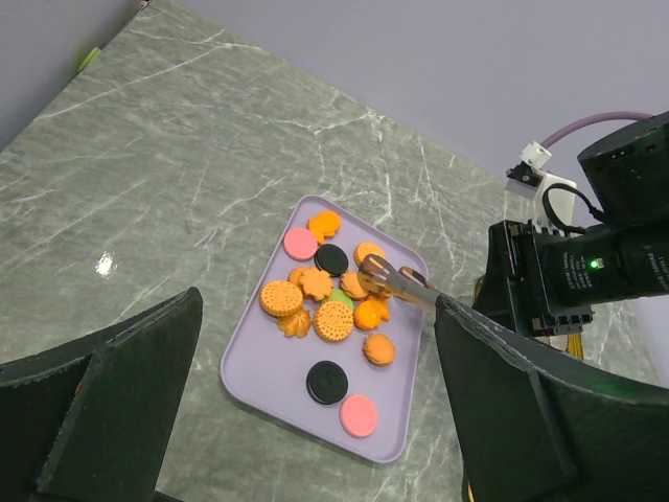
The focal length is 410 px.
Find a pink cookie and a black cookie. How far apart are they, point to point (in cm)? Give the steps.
Pink cookie: at (300, 245), depth ~ 52.5 cm
Black cookie: at (326, 379), depth ~ 44.1 cm
Offset across the image ~ 15.0 cm
Depth offset = 52.5 - 44.1 = 8.4 cm
Distance = sqrt(offset across the image**2 + depth offset**2) = sqrt(15.0**2 + 8.4**2) = 17.2 cm
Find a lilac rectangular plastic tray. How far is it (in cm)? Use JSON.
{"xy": [266, 365], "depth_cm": 43.0}
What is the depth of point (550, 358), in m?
0.089
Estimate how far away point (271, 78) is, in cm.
70.1
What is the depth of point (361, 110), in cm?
78.5
